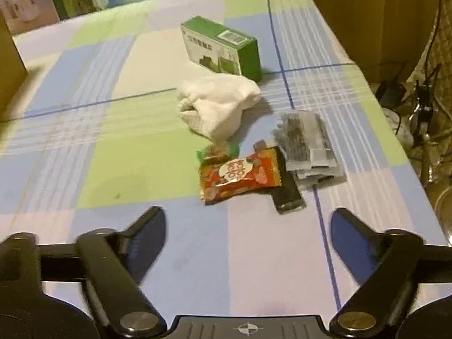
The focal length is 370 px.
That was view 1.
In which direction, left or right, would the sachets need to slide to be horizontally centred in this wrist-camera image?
Left
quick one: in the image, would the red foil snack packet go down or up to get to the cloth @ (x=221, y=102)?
Up
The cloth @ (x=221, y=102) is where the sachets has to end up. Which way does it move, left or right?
Left
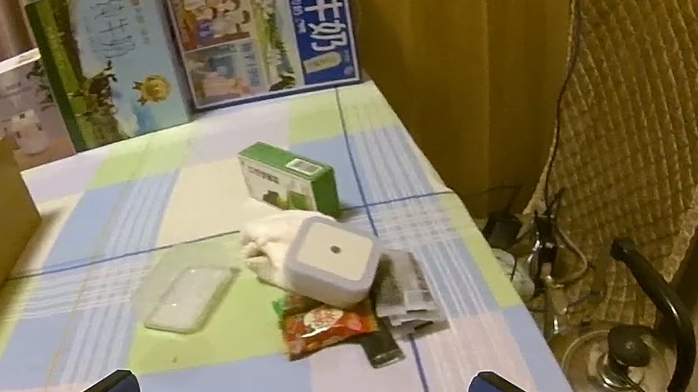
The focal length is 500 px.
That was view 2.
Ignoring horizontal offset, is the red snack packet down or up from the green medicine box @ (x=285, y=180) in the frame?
Down
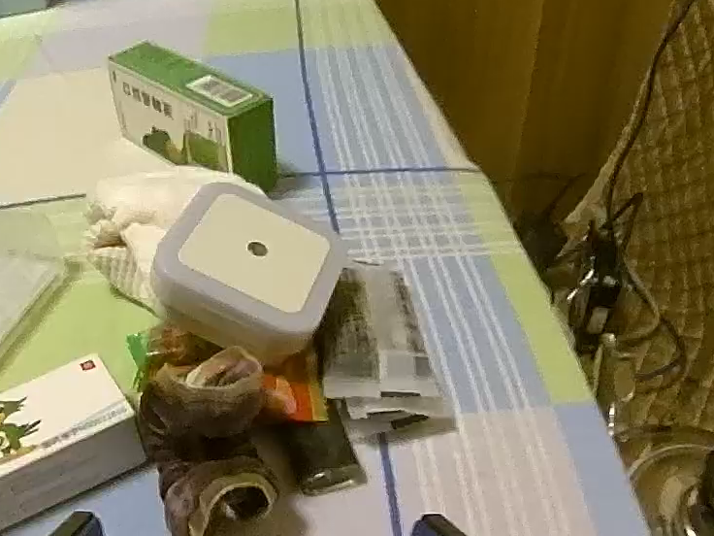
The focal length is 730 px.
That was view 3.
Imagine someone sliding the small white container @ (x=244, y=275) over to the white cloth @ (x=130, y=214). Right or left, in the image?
Left
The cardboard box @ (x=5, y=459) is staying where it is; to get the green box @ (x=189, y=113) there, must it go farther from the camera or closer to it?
Closer
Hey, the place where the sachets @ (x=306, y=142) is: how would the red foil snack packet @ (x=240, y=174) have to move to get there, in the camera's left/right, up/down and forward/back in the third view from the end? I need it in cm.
Right by 5.7 cm, up by 2.7 cm, forward by 0.4 cm
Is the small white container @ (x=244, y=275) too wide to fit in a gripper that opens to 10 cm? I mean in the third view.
No
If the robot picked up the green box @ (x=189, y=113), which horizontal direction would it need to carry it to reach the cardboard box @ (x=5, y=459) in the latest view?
Left
